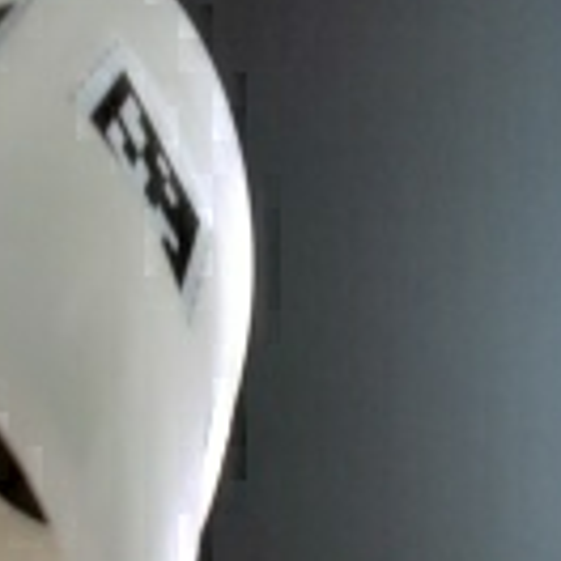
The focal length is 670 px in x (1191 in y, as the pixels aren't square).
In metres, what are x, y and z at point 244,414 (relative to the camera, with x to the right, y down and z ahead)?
(-0.009, 0.019, 0.168)

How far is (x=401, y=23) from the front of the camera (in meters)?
0.16

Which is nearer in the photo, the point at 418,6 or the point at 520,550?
the point at 418,6

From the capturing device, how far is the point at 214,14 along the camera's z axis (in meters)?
0.15

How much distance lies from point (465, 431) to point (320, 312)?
0.04 metres

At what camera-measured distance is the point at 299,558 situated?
0.573ft

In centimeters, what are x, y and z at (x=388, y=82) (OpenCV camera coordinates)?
(2.5, -2.5, 15.8)

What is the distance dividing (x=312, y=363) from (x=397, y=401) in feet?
0.07

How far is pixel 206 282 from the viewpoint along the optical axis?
11.9 centimetres

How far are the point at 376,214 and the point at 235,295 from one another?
38 mm

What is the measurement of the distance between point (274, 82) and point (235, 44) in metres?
0.01

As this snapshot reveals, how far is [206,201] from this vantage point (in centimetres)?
12.7

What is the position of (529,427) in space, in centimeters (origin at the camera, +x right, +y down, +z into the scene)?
(6.1, 2.1, 17.3)

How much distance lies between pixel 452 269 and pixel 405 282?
0.01 m

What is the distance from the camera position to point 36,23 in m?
0.11

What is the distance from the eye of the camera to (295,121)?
0.519 ft

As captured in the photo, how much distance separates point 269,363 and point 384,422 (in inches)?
1.19

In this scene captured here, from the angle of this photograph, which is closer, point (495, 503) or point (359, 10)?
point (359, 10)

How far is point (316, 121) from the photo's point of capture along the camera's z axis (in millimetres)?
158

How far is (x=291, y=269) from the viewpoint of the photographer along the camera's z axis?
0.536 ft
